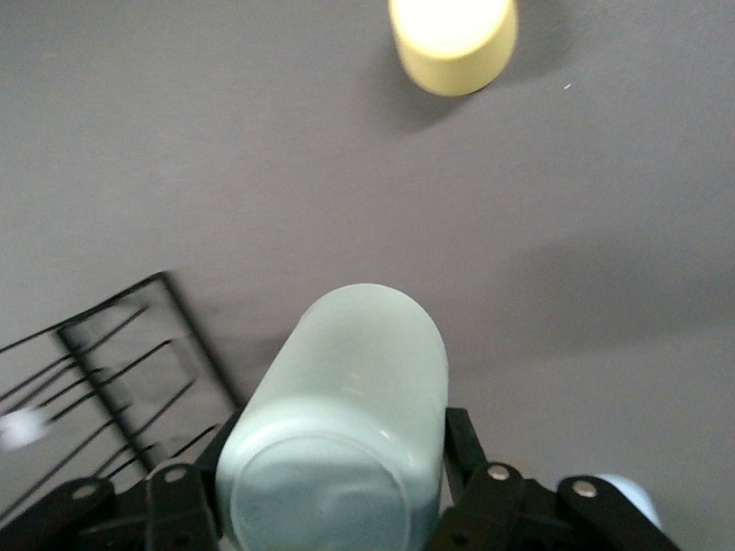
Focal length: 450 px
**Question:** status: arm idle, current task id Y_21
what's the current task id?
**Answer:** Y_21

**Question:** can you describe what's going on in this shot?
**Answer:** a black gripper has a pale, whitish-green cylindrical object between its jaws, over a plain grey surface. there's a yellow cylindrical object near the top and a black wire rack off to the left.

**Question:** For this image, determine the depth of pixel <570, 462>. Use cm. Tell me briefly.
**Answer:** I'd say 35.6 cm.

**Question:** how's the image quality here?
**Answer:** a bit soft and grainy, with a blown-out highlight on the yellow object

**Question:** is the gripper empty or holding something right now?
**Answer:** holding something

